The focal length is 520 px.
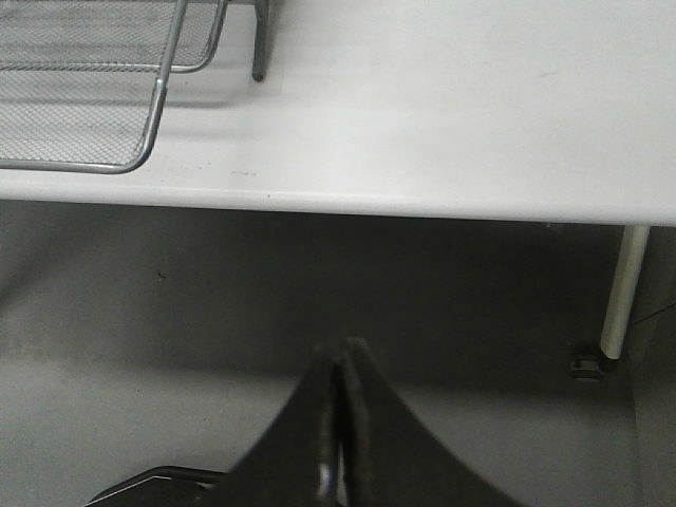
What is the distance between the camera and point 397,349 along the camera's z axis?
107.4cm

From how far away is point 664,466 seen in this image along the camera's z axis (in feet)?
2.661

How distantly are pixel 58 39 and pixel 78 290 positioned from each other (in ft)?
2.757

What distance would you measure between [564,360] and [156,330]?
0.851 meters

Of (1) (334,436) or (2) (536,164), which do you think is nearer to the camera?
(1) (334,436)

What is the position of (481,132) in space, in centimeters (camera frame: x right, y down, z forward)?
(11.8, -8.8, 42.1)

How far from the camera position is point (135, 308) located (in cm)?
117.3

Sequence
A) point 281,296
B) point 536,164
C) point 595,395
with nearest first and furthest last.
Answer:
1. point 536,164
2. point 595,395
3. point 281,296

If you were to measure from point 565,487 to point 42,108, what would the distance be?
3.271ft

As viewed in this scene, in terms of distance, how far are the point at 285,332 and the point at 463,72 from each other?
78.1cm

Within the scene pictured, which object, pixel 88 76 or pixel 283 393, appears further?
pixel 283 393

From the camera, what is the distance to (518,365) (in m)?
1.035

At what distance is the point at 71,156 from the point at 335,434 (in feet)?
1.444

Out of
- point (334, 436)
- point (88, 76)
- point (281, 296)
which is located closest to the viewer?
point (334, 436)

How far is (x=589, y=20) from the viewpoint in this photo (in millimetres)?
454

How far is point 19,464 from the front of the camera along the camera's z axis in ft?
3.501

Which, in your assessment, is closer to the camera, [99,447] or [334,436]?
[334,436]

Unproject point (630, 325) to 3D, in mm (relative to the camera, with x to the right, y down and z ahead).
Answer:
(524, 150, 933)

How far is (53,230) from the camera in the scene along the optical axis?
125.9cm

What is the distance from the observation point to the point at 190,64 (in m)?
0.411

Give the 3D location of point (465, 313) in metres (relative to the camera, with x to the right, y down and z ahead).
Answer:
(0.272, 0.150, 1.085)

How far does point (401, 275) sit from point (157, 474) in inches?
24.44

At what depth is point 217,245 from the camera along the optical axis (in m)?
1.202
